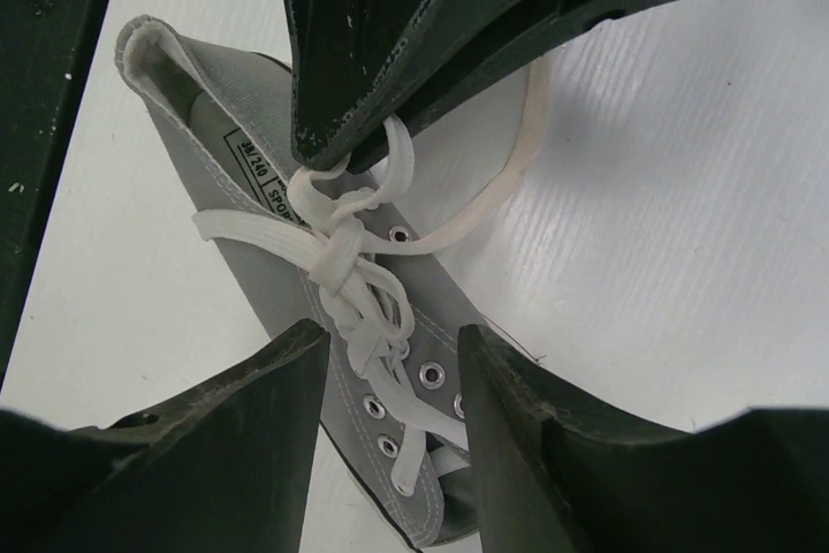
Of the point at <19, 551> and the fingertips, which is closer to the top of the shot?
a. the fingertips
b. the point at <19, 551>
a.
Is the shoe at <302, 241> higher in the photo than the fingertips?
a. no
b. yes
b.
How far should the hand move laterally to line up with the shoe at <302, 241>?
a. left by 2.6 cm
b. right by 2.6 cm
a.
